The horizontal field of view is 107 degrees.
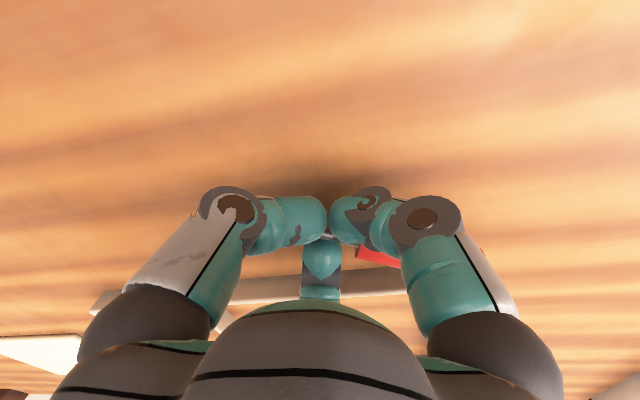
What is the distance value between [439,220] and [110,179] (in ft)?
0.56

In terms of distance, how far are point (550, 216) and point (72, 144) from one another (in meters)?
0.26

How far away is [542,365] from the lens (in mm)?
45

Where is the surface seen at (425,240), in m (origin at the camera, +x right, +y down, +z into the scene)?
(0.032, 0.012, 0.071)

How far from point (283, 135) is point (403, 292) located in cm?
12.5

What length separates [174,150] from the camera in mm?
121

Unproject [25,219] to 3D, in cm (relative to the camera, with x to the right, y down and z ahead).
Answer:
(-20.1, 1.3, 16.3)

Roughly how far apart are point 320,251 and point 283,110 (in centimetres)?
7.1

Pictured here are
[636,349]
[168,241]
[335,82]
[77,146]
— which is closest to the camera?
[168,241]

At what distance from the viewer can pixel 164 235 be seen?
165 mm

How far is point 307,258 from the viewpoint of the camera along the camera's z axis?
0.13 m

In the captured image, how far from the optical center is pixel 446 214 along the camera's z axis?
0.07 m

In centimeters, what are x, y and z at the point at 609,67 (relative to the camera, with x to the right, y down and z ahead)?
(10.7, -4.9, 8.8)

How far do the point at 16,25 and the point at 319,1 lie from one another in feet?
0.38

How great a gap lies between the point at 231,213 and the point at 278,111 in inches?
2.09

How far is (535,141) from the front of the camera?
4.23 inches

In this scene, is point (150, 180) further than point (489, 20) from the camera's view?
Yes

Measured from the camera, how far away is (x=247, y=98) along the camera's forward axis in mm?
103

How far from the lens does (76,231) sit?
0.17 m

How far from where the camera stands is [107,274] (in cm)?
20.2

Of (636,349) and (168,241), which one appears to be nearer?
(168,241)

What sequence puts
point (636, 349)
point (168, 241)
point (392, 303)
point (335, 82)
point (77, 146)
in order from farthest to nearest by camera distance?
point (636, 349), point (392, 303), point (77, 146), point (335, 82), point (168, 241)

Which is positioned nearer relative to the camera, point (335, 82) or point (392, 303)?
point (335, 82)
